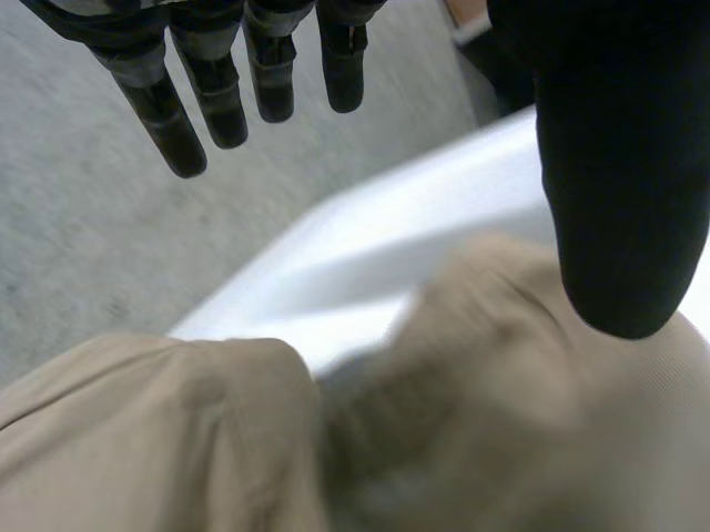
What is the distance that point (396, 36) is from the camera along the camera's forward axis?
1256 mm

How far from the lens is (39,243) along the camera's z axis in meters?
0.56

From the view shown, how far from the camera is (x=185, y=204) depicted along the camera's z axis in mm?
710

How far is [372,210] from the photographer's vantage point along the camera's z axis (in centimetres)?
58.6

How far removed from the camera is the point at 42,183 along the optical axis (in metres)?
0.57

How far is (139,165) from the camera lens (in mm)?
666

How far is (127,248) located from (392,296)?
484mm

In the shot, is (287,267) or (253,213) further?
(253,213)

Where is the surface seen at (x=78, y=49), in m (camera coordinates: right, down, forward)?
(-0.407, -0.324, 0.633)

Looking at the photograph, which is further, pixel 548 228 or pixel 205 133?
pixel 205 133

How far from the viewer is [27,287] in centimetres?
53.9

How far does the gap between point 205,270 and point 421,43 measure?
1.06 meters

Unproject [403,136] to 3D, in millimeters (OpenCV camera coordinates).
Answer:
(129, -364, 1189)

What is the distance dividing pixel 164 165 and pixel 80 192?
136 mm

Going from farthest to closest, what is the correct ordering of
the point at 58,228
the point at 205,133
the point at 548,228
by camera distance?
the point at 205,133
the point at 58,228
the point at 548,228

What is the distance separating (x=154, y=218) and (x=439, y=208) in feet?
1.52

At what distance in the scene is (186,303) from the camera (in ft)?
2.23
